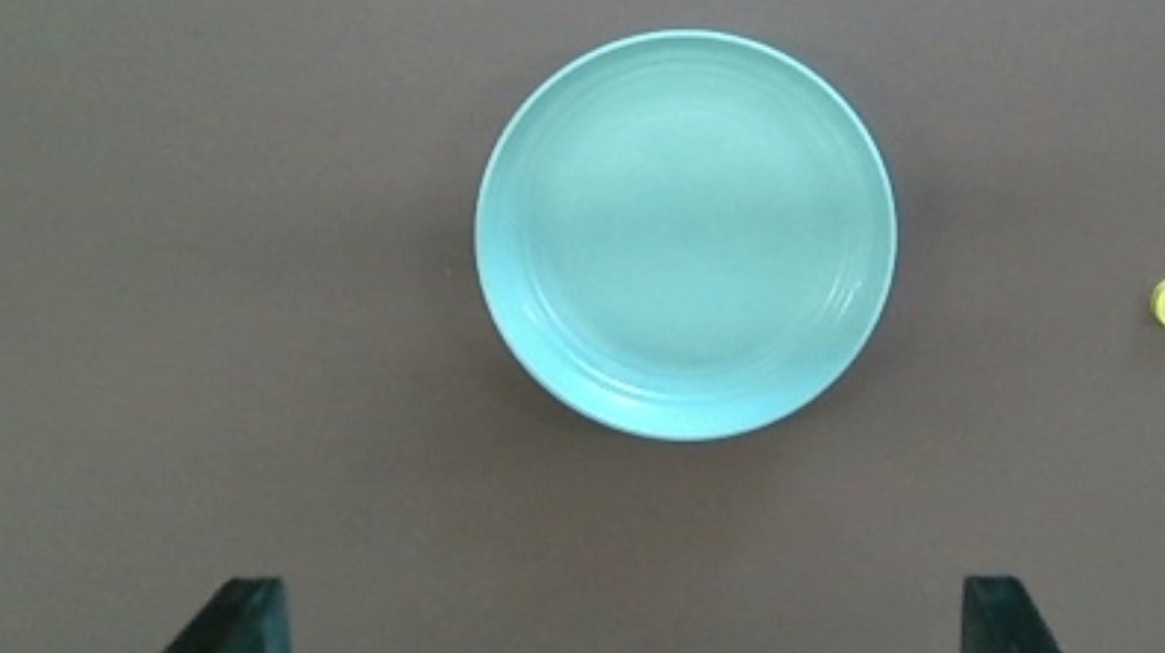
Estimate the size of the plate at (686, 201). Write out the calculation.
Real span ≈ 19.6 cm
Edge pixels: (478, 235), (895, 235)
Apparent span = 895 − 478 = 417 px
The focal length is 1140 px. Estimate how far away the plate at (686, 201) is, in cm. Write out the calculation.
Distance from the camera = focal length × real span ÷ apparent span = 1140 × 19.6 ÷ 417 = 53.6 cm
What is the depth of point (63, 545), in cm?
58.2
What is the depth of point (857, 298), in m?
0.55
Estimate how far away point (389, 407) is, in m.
0.57
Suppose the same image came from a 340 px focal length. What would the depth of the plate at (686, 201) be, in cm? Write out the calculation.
Distance from the camera = focal length × real span ÷ apparent span = 340 × 19.6 ÷ 417 = 16.0 cm
